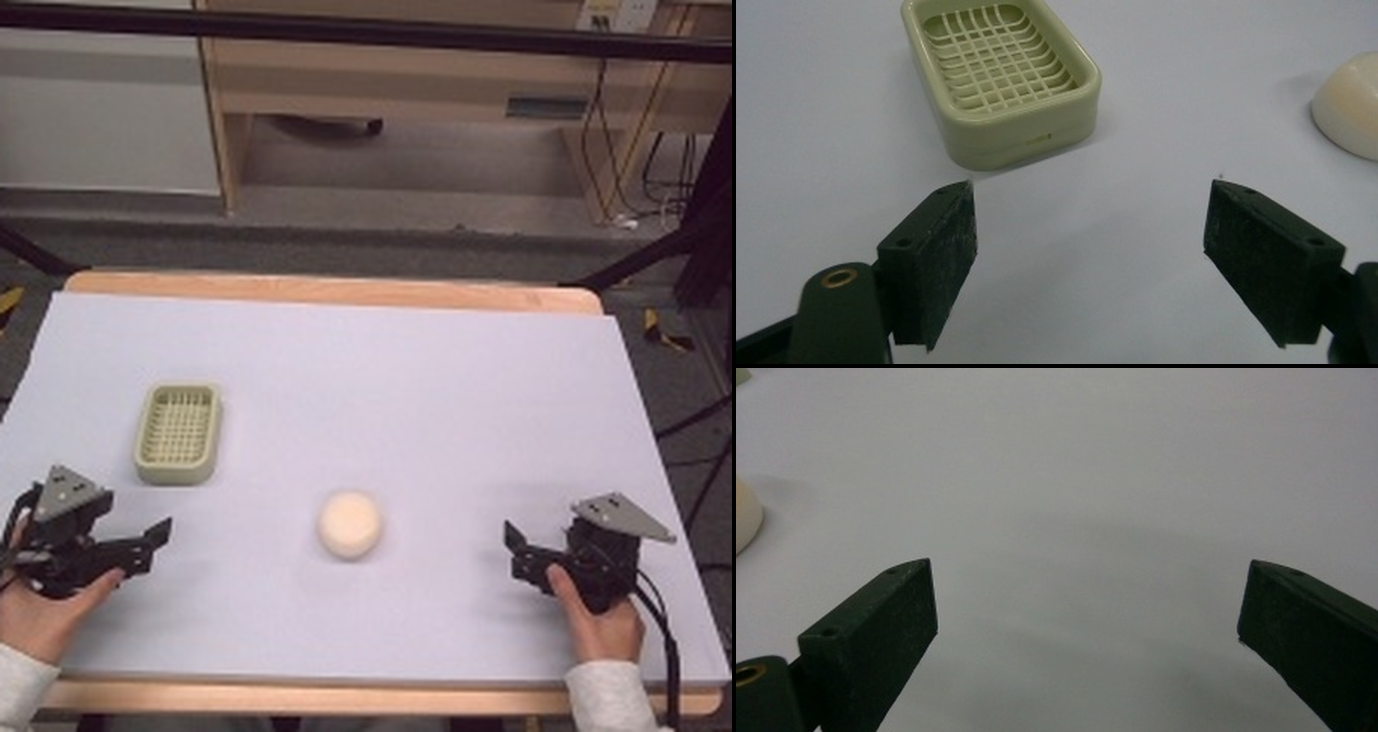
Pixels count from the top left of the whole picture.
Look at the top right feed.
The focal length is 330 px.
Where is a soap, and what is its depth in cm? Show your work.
Location: (1351, 106)
Opposite edges: (1344, 62), (1344, 149)
Size in the image = 149 - 62 = 87 px
Actual size ≈ 5.1 cm
Distance from the camera = focal length * actual size / size in the image = 330 * 5.1 / 87 = 19.3 cm
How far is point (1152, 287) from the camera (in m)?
0.143
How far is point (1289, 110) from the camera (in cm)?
21.6
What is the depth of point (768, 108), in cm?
18.4
